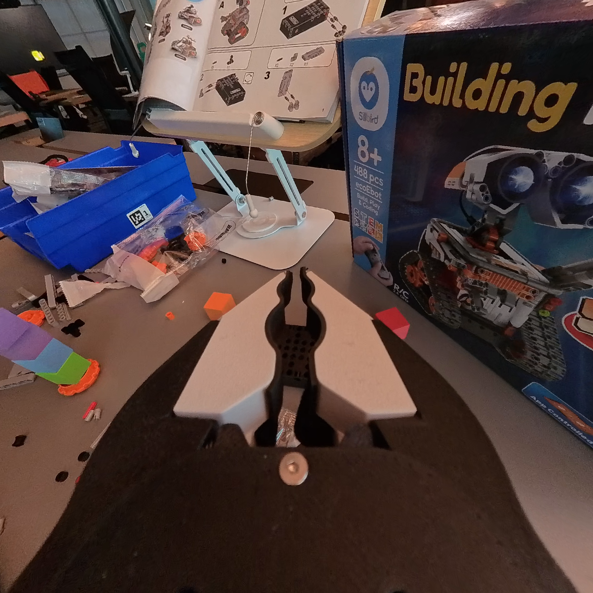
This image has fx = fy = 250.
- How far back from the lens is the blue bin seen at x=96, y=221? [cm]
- around 40 cm
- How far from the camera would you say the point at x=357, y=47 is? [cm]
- around 17 cm
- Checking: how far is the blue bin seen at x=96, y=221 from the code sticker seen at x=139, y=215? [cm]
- around 7 cm
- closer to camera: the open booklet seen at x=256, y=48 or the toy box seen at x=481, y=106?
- the toy box
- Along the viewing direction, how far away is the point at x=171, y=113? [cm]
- around 30 cm
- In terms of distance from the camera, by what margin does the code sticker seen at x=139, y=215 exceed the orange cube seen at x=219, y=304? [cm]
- around 16 cm
